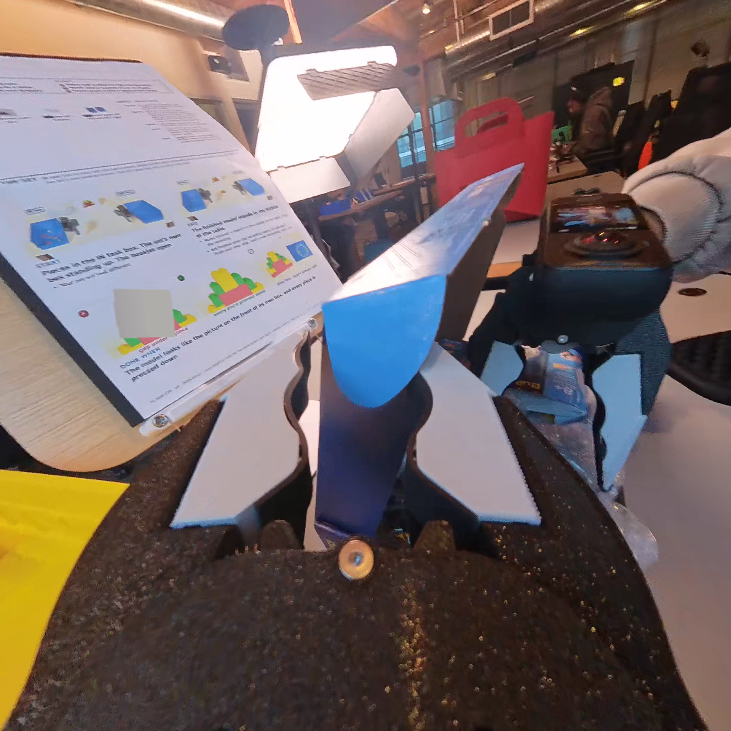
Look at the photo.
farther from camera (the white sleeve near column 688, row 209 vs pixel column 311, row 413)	pixel column 311, row 413
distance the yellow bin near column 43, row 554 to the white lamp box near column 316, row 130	70.1 cm
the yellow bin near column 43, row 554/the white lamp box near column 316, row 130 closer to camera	the yellow bin
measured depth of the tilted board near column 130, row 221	30.5 cm
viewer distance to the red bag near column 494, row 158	91.1 cm
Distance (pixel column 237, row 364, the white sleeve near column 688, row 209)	39.9 cm
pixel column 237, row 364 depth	32.7 cm
